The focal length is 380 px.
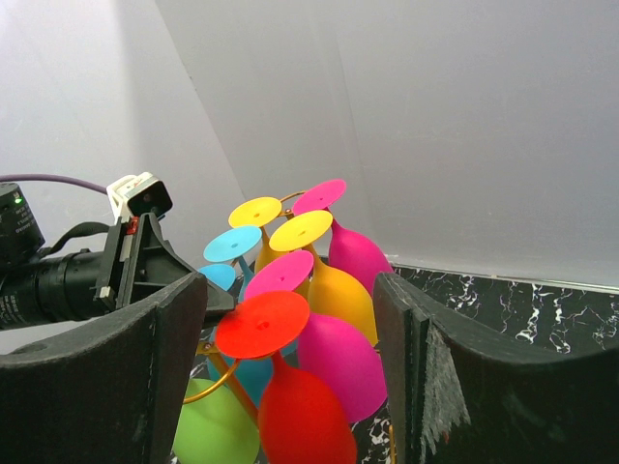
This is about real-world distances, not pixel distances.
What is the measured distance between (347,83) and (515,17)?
298 millimetres

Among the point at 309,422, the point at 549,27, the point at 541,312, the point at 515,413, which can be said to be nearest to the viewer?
the point at 515,413

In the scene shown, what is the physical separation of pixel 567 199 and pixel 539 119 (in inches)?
5.69

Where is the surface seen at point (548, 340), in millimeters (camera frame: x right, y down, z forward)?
(374, 165, 591)

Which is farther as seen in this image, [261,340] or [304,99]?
[304,99]

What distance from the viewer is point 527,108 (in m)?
0.583

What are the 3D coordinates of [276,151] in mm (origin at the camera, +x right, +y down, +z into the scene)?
(-84, -208, 938)

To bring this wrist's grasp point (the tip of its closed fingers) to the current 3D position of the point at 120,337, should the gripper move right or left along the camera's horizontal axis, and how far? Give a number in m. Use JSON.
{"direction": "left", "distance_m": 0.032}

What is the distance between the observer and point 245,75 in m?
0.857

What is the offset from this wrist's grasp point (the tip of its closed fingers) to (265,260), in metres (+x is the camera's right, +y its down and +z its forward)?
(-0.055, 0.018, 0.385)

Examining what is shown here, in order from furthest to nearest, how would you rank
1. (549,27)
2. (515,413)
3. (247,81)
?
(247,81), (549,27), (515,413)

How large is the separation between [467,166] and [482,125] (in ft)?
0.265

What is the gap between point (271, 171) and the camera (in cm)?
98.7

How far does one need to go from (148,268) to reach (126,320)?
229 mm

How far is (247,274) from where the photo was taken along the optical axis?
0.478 m

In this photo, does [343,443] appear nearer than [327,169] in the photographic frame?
Yes

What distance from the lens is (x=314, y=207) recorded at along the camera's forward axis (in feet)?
1.515

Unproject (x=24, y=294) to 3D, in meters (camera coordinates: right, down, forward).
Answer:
(-0.226, 0.047, 0.298)

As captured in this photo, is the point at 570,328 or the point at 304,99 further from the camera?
the point at 304,99

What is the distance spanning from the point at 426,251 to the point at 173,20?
0.782 meters

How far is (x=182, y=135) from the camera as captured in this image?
939mm

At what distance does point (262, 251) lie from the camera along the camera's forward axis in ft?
1.780

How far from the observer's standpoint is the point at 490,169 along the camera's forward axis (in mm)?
667

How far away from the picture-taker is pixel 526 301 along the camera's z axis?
0.671 m

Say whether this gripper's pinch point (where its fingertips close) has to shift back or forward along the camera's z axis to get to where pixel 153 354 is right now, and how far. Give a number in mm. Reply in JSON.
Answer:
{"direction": "back", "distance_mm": 55}

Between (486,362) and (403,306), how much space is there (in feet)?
0.150

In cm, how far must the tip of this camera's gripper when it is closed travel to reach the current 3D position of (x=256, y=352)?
12.6
